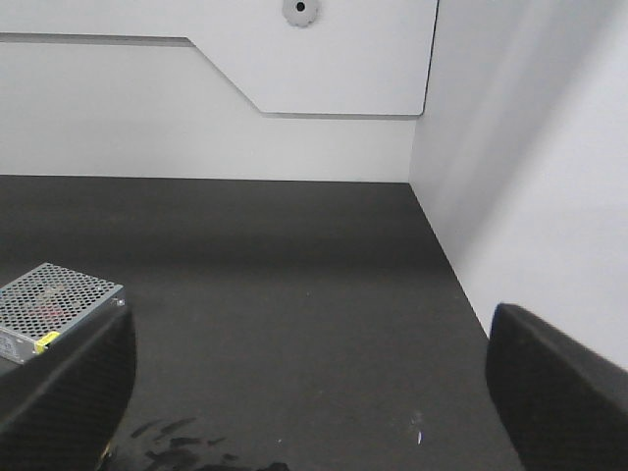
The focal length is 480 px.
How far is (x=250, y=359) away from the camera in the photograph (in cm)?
46.9

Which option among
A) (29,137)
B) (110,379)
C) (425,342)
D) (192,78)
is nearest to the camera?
(110,379)

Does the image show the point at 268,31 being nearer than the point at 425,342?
No

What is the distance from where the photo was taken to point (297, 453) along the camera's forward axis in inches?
14.91

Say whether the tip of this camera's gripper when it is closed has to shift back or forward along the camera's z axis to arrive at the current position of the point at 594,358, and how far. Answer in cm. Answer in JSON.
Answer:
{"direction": "back", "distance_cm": 2.9}

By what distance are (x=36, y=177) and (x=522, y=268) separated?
0.79 meters

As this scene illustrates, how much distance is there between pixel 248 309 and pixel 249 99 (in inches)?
14.78

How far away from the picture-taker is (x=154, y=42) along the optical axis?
0.74 meters

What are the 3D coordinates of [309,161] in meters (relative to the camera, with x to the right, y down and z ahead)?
(0.000, -0.103, 0.852)

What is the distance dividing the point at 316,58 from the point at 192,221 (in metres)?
0.31

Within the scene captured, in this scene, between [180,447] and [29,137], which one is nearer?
[180,447]

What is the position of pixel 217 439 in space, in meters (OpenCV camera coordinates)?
(-0.073, 0.174, 0.390)

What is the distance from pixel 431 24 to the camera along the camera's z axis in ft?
2.34

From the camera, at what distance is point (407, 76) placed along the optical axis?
0.75 metres

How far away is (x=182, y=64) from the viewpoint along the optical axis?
762mm

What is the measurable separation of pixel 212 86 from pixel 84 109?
0.21 meters

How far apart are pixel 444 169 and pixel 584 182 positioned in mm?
311

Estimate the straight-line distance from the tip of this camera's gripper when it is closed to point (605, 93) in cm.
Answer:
31.4

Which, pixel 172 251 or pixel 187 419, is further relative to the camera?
pixel 172 251

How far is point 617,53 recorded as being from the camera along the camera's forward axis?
321 mm

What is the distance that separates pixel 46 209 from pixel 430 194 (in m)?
0.58

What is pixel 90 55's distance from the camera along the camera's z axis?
2.476ft

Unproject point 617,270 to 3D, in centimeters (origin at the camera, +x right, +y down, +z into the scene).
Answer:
(19.9, 3.2, 31.5)

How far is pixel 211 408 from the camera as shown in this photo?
0.42 m

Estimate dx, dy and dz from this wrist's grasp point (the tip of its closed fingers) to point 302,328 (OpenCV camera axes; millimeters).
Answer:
(-7, 83, 390)

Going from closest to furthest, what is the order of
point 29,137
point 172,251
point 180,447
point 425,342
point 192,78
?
point 180,447 → point 425,342 → point 172,251 → point 192,78 → point 29,137

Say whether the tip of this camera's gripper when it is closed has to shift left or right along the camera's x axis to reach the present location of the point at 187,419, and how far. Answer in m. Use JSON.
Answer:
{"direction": "left", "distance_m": 0.100}
